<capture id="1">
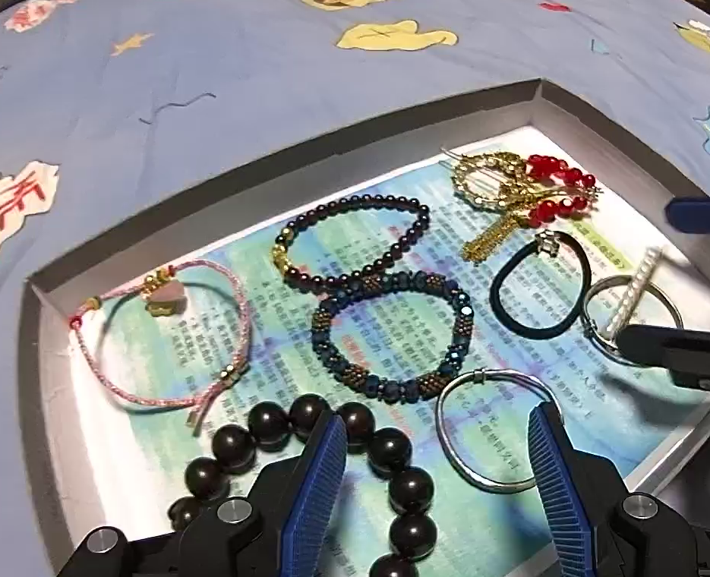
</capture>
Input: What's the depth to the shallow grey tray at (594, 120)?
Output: 8.7 inches
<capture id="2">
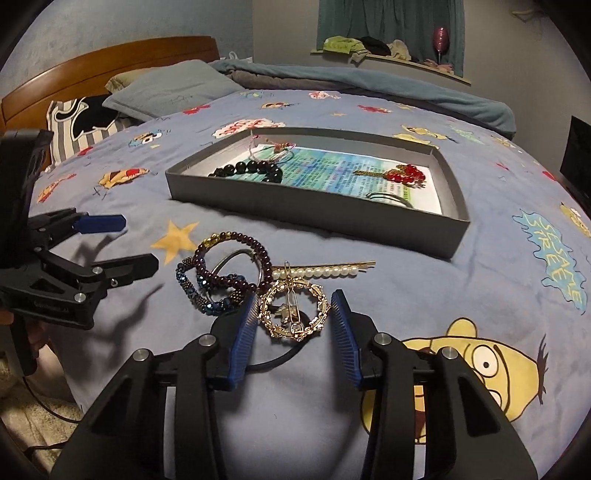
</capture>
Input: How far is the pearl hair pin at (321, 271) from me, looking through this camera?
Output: 5.5 inches
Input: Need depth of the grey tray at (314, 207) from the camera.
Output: 6.6 inches
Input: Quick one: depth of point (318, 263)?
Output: 5.9 inches
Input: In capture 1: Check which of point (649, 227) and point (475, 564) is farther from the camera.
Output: Point (649, 227)
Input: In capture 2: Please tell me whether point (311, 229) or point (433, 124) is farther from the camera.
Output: Point (433, 124)
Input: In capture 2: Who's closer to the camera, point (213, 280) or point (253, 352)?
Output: Point (253, 352)
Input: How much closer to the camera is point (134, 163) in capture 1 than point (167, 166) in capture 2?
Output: 2.8 inches
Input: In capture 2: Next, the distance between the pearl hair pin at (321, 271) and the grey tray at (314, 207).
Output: 2.0 inches
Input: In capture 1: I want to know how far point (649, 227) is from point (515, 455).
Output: 5.7 inches
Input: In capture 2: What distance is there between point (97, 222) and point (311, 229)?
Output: 8.2 inches
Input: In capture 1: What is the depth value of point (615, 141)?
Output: 8.4 inches
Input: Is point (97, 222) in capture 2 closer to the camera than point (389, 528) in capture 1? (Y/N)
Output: N
